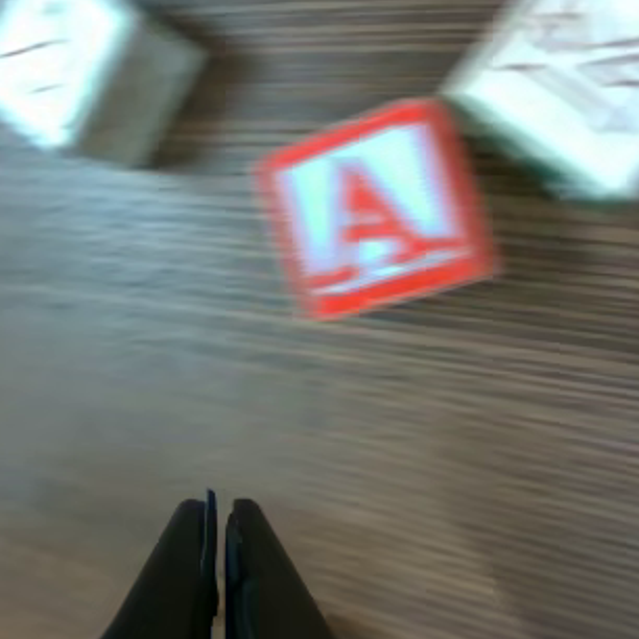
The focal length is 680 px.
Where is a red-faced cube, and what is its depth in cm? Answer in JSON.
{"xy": [366, 188], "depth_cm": 10.9}
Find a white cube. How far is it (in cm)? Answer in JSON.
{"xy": [80, 74], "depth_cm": 12.9}
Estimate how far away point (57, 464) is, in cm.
17.3
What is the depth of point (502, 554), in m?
0.132
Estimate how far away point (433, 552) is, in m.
0.137
